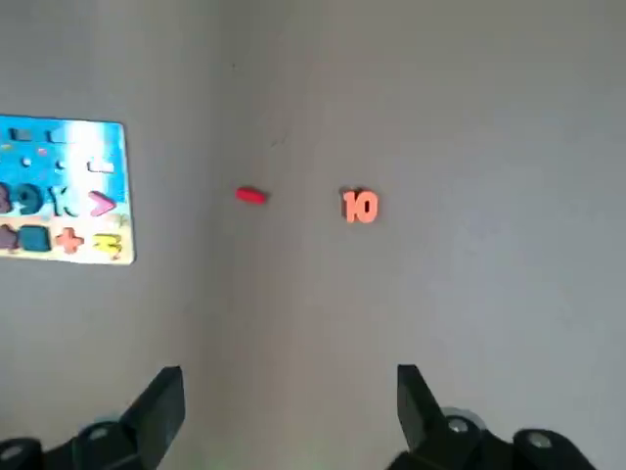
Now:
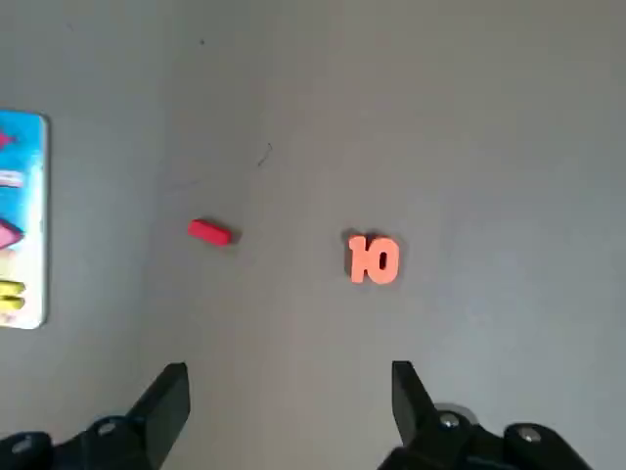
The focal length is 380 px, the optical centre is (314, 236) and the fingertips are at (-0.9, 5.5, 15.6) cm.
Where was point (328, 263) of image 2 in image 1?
[329, 212]
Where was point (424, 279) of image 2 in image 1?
[396, 217]
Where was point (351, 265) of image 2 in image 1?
[346, 211]
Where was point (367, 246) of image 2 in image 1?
[355, 197]
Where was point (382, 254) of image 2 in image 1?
[366, 202]
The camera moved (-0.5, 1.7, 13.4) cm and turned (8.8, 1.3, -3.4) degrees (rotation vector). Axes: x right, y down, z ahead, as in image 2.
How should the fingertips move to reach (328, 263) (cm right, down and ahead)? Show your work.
In image 1: (329, 212)
Lens distortion: small
Corrected for the turn = (329, 212) rotated by (-8.8, -1.3, 3.4) degrees = (320, 271)
Parallax in x = 320 - 328 = -8 px, too small to triangulate
Estimated depth ≈ 30.8 cm
Right of the camera = (x - centre x) · depth / focal length = (328 - 314) · 30.8 / 380 = 1.1 cm
Down from the camera = (y - centre y) · depth / focal length = (263 - 236) · 30.8 / 380 = 2.2 cm
From the fingertips = (right, down, depth) - fingertips = (1.1, 2.2, 30.8) - (-0.9, 5.5, 15.6) = (2.0, -3.3, 15.2) cm
If I closed now, would that point be between the fingertips? no
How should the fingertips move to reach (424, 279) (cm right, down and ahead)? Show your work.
In image 1: (396, 217)
Lens distortion: small
Corrected for the turn = (396, 217) rotated by (-8.8, -1.3, 3.4) degrees = (387, 280)
Parallax in x = 387 - 424 = -37 px
Pixels from centre = 387 - 314 = 73 px
Depth = (focal length · move right - pixels from centre · move ahead) / parallax = (380 · (-0.5) - 73 · 13.4) / (-37) = (-190 - 978.2) / (-37) = -1168.2 / (-37) = 31.6 cm
Right of the camera = (x - centre x) · depth / focal length = (424 - 314) · 31.6 / 380 = 9.1 cm
Down from the camera = (y - centre y) · depth / focal length = (279 - 236) · 31.6 / 380 = 3.6 cm
From the fingertips = (right, down, depth) - fingertips = (9.1, 3.6, 31.6) - (-0.9, 5.5, 15.6) = (10.0, -1.9, 16.0) cm
If I closed now, would that point be between the fingertips? no
